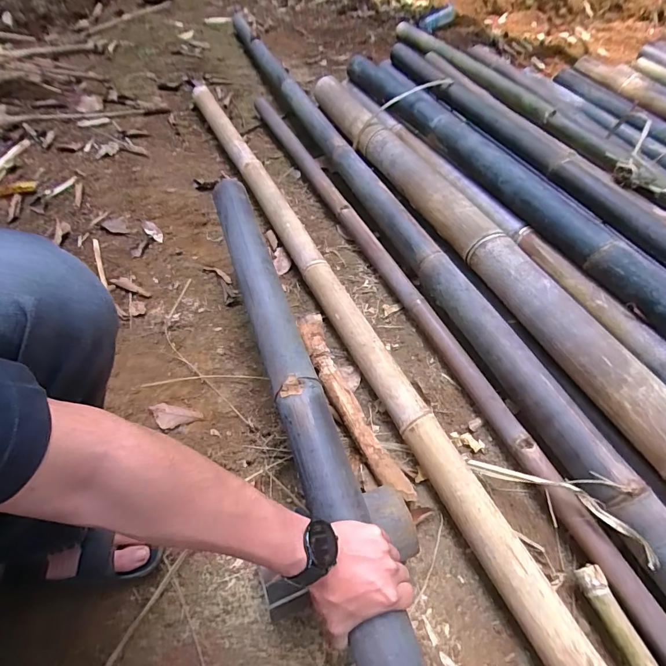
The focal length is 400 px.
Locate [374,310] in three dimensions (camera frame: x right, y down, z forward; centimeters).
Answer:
(9.5, -5.2, 90.2)

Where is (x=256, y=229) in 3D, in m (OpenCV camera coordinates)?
(-0.145, -0.198, 0.759)

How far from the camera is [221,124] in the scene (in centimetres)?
125.6

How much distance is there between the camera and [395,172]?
106.4 cm

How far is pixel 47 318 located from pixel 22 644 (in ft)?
1.60

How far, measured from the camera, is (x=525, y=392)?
2.217 feet

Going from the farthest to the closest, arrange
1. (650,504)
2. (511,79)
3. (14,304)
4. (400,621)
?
1. (511,79)
2. (650,504)
3. (400,621)
4. (14,304)

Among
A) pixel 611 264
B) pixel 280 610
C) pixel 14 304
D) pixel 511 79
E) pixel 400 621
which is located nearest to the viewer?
pixel 14 304

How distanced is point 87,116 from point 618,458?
1.73m

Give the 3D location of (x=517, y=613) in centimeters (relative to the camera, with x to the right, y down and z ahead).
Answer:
(24.3, 36.9, 52.6)

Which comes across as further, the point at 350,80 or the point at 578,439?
the point at 350,80

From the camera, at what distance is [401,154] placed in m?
1.05

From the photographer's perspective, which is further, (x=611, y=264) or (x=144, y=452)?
(x=611, y=264)

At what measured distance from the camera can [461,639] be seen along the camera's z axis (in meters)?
0.55

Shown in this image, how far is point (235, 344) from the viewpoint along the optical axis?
0.79m

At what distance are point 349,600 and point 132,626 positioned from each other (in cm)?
32.7

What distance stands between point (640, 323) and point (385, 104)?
85.6 centimetres

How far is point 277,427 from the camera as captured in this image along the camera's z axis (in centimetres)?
70.5

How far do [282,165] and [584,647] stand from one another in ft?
4.29

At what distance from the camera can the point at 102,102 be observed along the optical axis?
148.9 centimetres

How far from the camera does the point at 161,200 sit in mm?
1086

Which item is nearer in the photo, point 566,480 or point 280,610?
point 280,610

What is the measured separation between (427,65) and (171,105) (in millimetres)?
977
